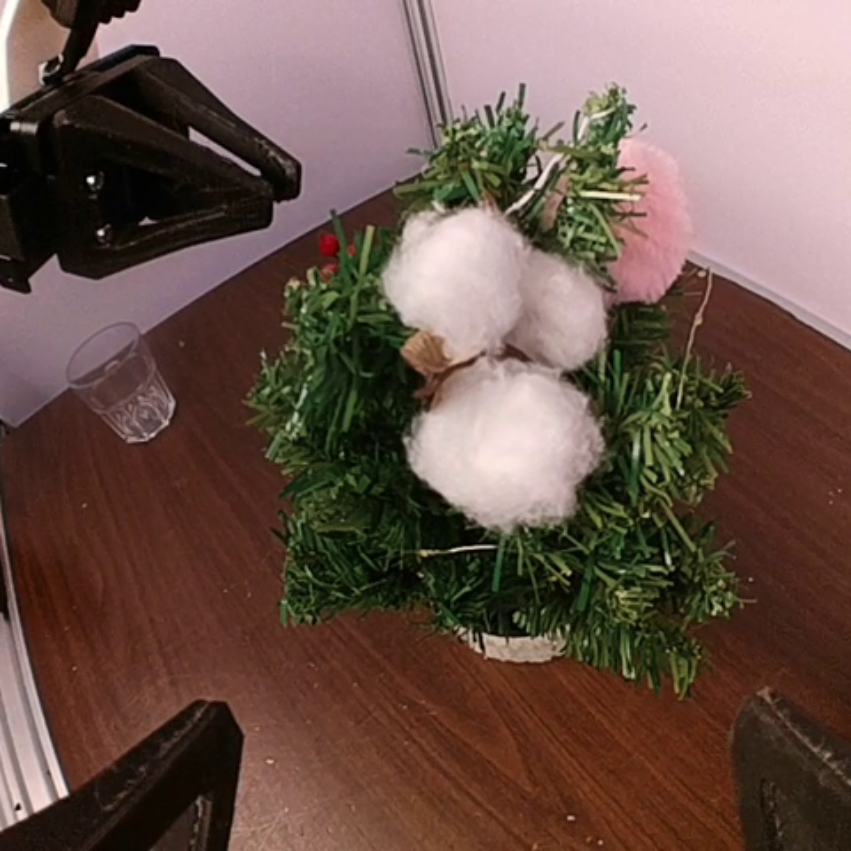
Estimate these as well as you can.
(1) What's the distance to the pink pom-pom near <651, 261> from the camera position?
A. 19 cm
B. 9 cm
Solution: A
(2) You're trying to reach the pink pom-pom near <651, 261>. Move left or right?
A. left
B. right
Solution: B
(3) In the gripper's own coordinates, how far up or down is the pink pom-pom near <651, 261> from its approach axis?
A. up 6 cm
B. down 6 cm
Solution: A
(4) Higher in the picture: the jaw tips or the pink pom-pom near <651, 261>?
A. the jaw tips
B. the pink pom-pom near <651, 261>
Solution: B
